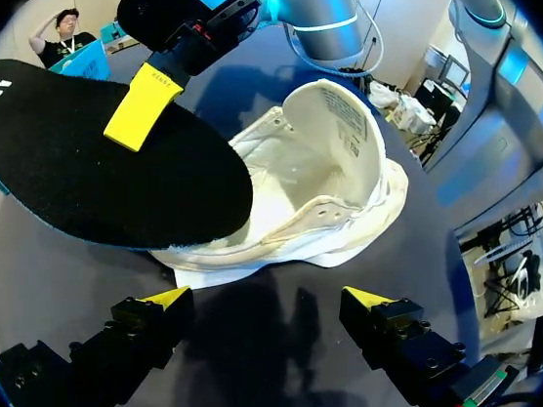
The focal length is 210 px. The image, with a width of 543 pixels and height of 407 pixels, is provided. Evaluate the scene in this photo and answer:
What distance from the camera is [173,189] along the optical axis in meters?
0.094

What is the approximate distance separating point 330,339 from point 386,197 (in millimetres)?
154

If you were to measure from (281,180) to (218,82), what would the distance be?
300 millimetres

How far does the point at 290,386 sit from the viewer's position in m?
0.143

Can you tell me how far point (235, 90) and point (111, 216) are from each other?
0.356 meters

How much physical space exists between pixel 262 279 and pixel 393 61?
2735 millimetres

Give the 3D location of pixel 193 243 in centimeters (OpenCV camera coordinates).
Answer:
(-3.8, 2.0, 9.6)

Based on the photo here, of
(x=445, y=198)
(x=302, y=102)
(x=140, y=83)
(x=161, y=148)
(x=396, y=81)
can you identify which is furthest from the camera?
(x=396, y=81)

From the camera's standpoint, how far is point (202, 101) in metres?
0.319

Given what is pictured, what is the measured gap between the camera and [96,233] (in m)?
0.059

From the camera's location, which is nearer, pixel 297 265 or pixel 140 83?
pixel 140 83

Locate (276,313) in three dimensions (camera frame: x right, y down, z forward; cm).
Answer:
(0.6, 10.7, 18.1)

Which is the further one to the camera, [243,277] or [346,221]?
[243,277]

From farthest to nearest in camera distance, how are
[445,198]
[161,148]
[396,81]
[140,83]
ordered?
1. [396,81]
2. [445,198]
3. [161,148]
4. [140,83]

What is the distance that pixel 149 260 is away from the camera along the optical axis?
7.38 inches

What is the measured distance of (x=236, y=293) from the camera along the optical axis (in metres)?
0.186

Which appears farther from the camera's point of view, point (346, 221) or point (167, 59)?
point (346, 221)

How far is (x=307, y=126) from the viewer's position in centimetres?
13.9

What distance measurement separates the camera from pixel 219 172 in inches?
4.59

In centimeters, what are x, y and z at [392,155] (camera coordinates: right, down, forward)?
(21.2, -8.6, 31.3)

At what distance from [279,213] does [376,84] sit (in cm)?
232.3

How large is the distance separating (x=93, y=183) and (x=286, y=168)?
0.153 m

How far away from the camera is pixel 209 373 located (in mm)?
141
